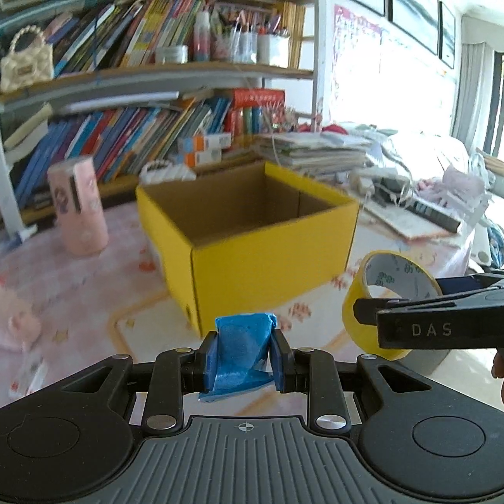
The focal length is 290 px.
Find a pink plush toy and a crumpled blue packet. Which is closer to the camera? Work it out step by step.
Pink plush toy: at (6, 314), depth ≈ 25.4 cm
Crumpled blue packet: at (242, 349), depth ≈ 12.8 cm
Comparison: 12.8 < 25.4
Answer: crumpled blue packet
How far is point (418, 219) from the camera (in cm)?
57.8
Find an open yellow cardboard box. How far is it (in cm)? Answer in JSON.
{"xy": [270, 252], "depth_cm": 30.4}
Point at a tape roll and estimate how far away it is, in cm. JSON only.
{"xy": [354, 326], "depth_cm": 20.0}
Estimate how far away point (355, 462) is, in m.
0.046
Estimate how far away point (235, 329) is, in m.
0.132
